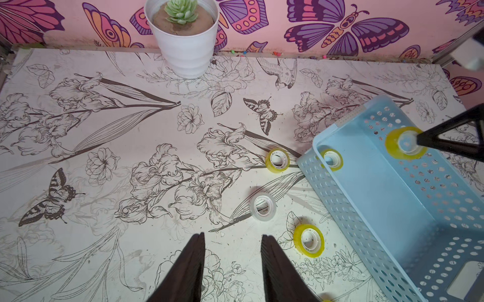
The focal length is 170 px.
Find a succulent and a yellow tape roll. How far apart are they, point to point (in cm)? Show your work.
Succulent: pixel (184, 15), depth ≈ 29.5 cm
Yellow tape roll: pixel (308, 238), depth ≈ 30.9 cm
Offset across the image ≈ 43.2 cm
Depth offset = 30.9 − 29.5 = 1.4 cm
Total distance = √(offset across the image² + depth offset²) = √(43.2² + 1.4²) = 43.2 cm
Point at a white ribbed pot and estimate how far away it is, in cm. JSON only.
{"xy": [187, 51], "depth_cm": 30.4}
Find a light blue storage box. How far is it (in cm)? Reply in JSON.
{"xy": [405, 209], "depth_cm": 34.4}
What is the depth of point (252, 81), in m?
0.410
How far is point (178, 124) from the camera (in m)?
0.351
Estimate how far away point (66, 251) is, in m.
0.260
